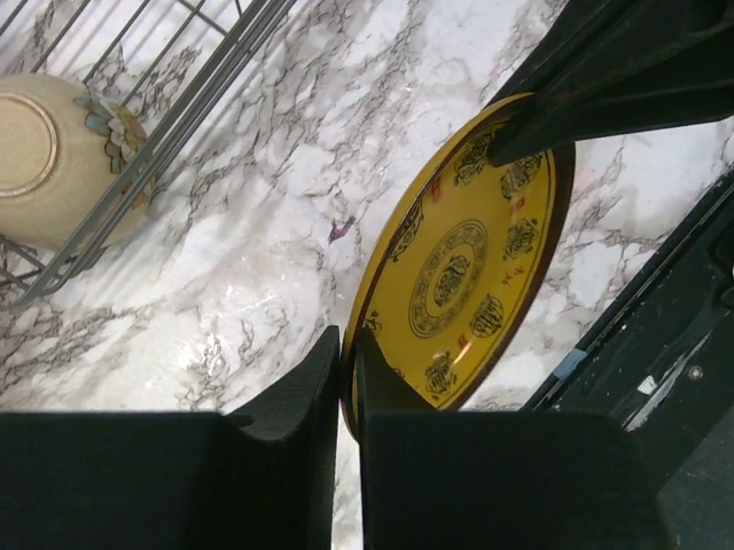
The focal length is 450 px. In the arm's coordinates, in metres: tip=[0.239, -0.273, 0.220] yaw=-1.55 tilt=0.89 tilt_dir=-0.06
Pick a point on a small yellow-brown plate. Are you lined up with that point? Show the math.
Small yellow-brown plate: at (457, 266)
Spot straight below the gripper: (350, 337)
Offset right in the picture: about 0.049 m
Offset up in the picture: about 0.025 m
Picture right, in the arm's axes = (cos(yaw), sin(yaw)) = (cos(-1.55), sin(-1.55)) = (0.021, -1.000)
Picture up, in the arm's axes = (-sin(yaw), cos(yaw)) = (1.000, 0.021)
Move = offset right * picture right + offset up * picture up = 0.049 * (0.021, -1.000) + 0.025 * (1.000, 0.021) = (0.026, -0.048) m
Target = tip + move = (0.239, -0.273) + (0.026, -0.048) = (0.265, -0.321) m
Distance to move = sqrt(0.026^2 + (-0.048)^2) = 0.055 m
Lined up (within 0.02 m)? 0.055 >= 0.02, so no
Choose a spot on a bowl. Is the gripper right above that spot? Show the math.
Bowl: at (70, 140)
Spot straight below the gripper: (350, 337)
Offset right in the picture: about -0.150 m
Offset up in the picture: about 0.098 m
Picture right, in the arm's axes = (cos(yaw), sin(yaw)) = (cos(-1.55), sin(-1.55)) = (0.021, -1.000)
Picture up, in the arm's axes = (-sin(yaw), cos(yaw)) = (1.000, 0.021)
Move = offset right * picture right + offset up * picture up = -0.150 * (0.021, -1.000) + 0.098 * (1.000, 0.021) = (0.095, 0.152) m
Target = tip + move = (0.239, -0.273) + (0.095, 0.152) = (0.334, -0.121) m
Distance to move = sqrt(0.095^2 + 0.152^2) = 0.179 m
Lined up (within 0.02 m)? 0.179 >= 0.02, so no
